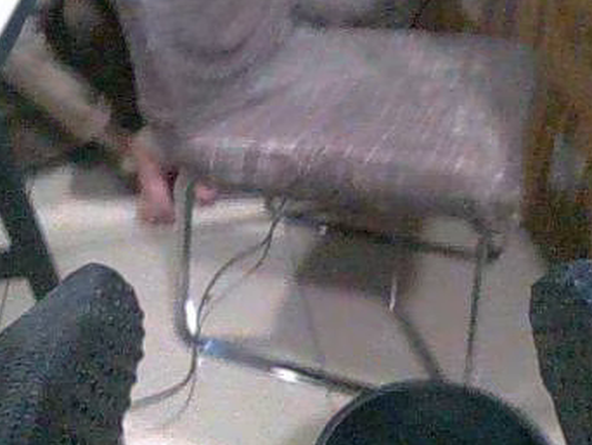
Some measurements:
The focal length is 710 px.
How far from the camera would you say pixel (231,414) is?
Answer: The depth is 1.021 m.
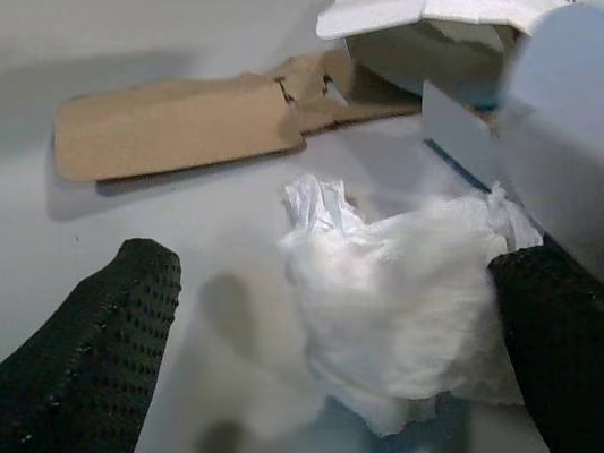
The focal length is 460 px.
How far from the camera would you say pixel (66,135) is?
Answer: The depth is 0.154 m.
